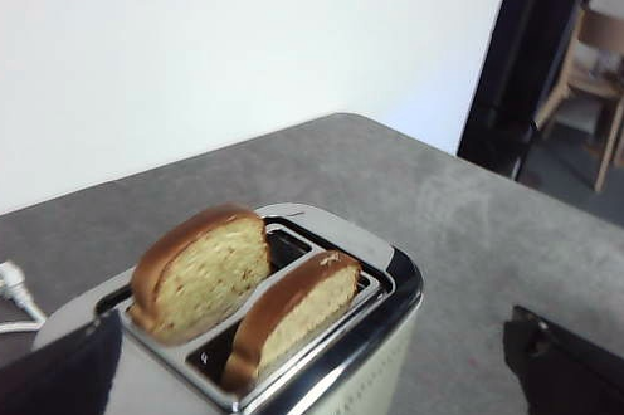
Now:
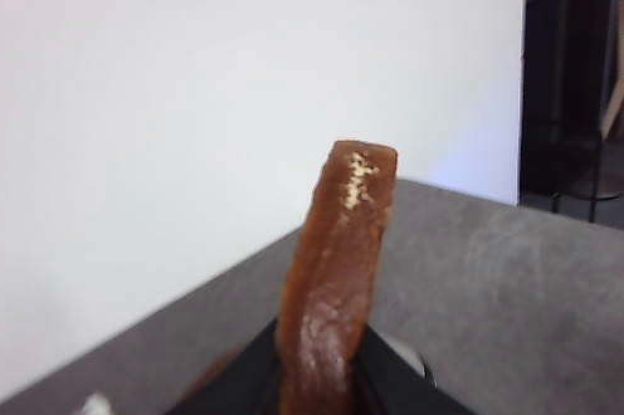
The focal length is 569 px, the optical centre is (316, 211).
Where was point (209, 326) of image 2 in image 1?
[144, 215]
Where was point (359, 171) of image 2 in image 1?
moved
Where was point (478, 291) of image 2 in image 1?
[428, 231]
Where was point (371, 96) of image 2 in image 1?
[351, 20]
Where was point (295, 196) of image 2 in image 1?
[253, 105]
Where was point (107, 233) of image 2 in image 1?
[47, 86]
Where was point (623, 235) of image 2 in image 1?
[566, 207]
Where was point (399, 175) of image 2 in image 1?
[357, 113]
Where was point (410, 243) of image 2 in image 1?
[365, 176]
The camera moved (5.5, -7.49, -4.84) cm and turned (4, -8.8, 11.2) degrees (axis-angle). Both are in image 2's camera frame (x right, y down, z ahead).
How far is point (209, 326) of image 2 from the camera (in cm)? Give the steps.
Same point in image 1: (144, 215)
Lens distortion: small
Corrected for the turn = (144, 215) rotated by (-4, 8.8, -11.2) degrees = (242, 278)
Shift in y = 278 - 326 = -48 px
Pixels from centre = 278 - 211 = 67 px
Depth = (focal length * move down - pixels from centre * move ahead) / shift = (569 * (-7.49) - 67 * (-4.84)) / (-48) = (-4261.81 - (-324.28)) / (-48) = -3937.53 / (-48) = 82.0 cm
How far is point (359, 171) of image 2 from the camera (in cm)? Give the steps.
Same point in image 1: it moved, so can't triangulate
Depth ≈ 11.4 cm
